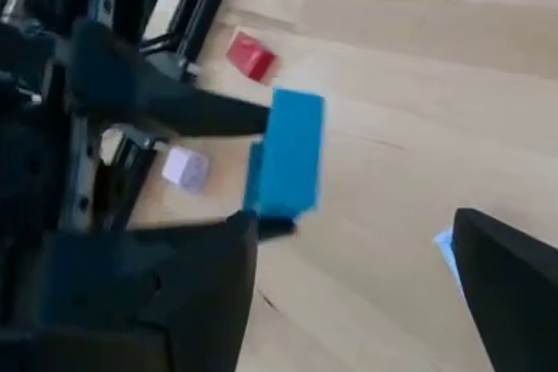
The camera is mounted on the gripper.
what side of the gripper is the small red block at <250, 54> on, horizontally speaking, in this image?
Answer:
left
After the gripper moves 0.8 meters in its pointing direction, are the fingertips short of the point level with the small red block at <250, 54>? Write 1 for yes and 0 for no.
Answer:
0
